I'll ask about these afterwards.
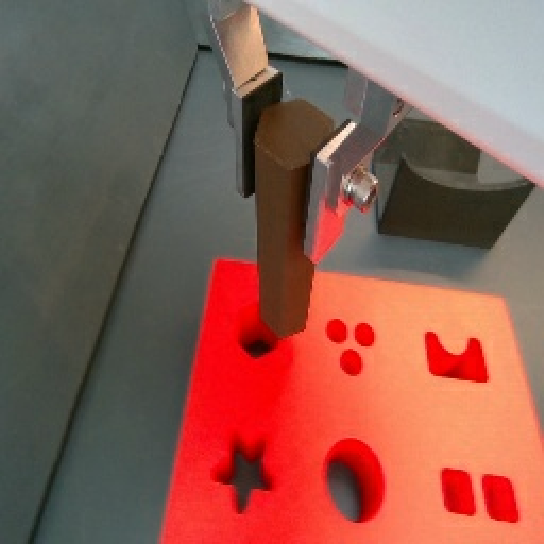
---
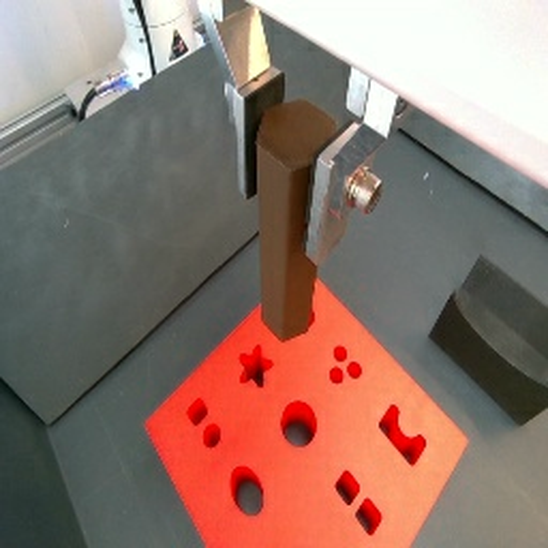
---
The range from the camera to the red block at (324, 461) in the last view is 13 inches.
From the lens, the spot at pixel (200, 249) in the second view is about 18 inches away.
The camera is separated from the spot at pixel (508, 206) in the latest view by 20 inches.
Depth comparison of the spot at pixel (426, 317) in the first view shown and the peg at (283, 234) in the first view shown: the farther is the spot at pixel (426, 317) in the first view shown.
